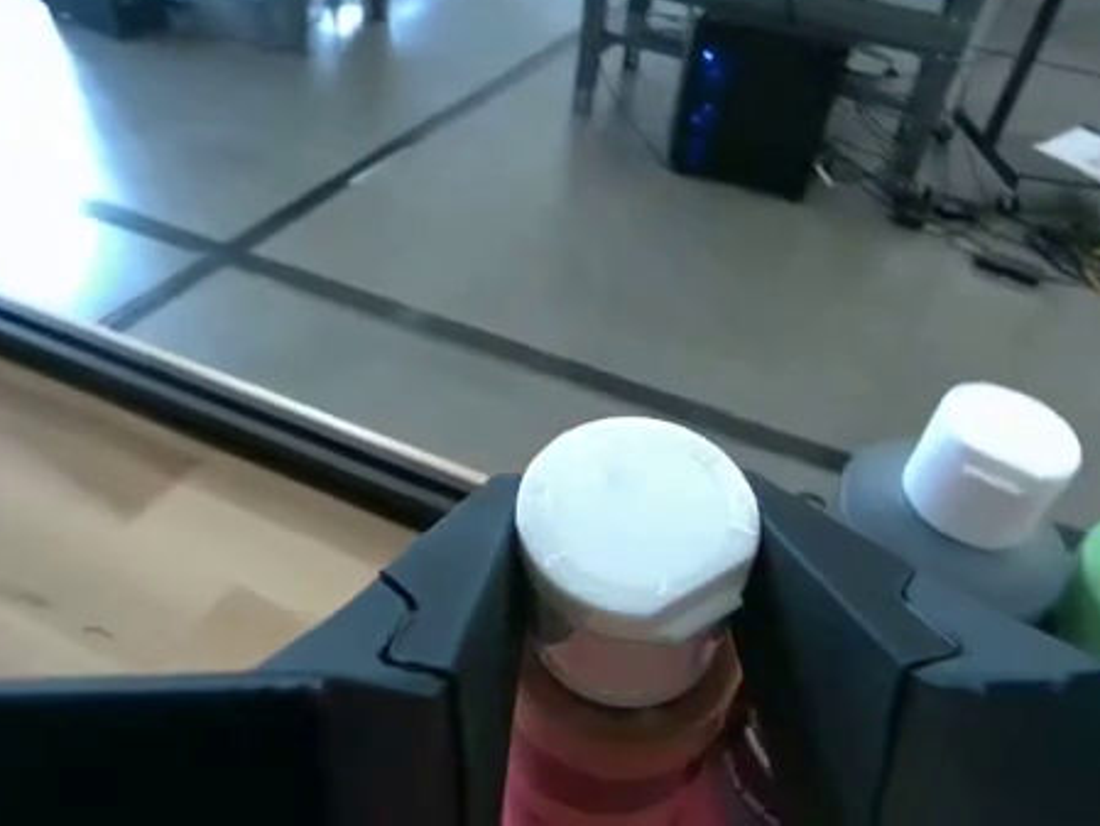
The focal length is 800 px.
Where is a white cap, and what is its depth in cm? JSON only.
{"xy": [990, 471], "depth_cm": 15.5}
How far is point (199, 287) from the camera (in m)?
1.88
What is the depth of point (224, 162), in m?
2.37
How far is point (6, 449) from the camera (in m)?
0.34
